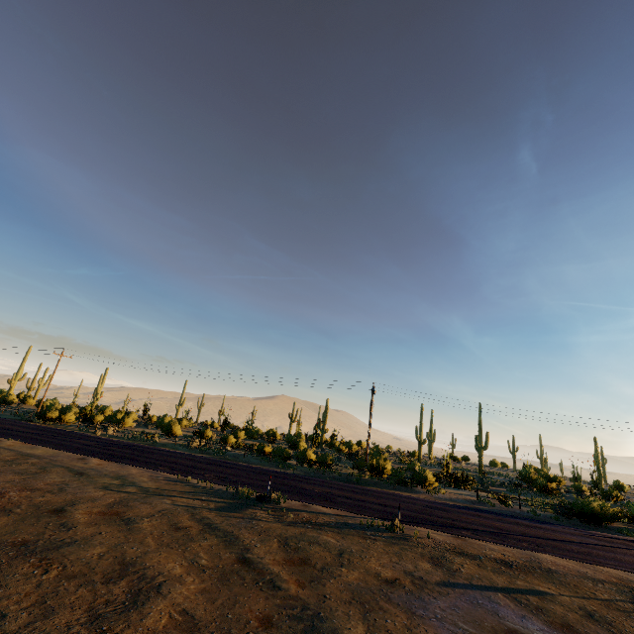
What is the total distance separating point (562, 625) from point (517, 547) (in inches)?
252

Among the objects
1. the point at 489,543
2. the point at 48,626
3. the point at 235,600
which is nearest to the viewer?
the point at 48,626

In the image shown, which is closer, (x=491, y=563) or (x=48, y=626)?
(x=48, y=626)

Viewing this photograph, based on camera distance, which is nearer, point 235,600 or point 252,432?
point 235,600

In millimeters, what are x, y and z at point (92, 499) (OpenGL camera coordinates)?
(-8969, -7306, -12672)

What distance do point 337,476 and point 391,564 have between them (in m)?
16.8

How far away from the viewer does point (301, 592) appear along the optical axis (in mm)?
8062

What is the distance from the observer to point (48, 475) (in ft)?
49.8

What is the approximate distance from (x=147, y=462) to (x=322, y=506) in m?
12.5

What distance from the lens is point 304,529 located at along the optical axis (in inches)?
496

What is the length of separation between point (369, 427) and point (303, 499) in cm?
1446

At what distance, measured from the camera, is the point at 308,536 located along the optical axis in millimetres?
11922

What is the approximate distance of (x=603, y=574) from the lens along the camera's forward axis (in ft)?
40.4

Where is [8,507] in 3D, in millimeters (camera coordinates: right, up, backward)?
(-10548, -6518, -10836)

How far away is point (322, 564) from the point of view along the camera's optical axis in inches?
388

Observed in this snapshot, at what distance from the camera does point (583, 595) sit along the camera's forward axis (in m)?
10.1

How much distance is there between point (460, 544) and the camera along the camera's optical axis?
13328mm

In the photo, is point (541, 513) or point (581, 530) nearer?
point (581, 530)

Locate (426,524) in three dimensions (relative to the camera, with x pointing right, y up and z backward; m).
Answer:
(5.34, -10.12, -15.45)

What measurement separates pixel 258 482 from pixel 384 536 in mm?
9114

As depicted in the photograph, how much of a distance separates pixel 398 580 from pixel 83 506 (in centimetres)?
1141

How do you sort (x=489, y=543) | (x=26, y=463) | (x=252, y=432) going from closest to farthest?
(x=489, y=543), (x=26, y=463), (x=252, y=432)

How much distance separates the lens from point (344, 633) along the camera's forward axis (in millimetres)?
6668
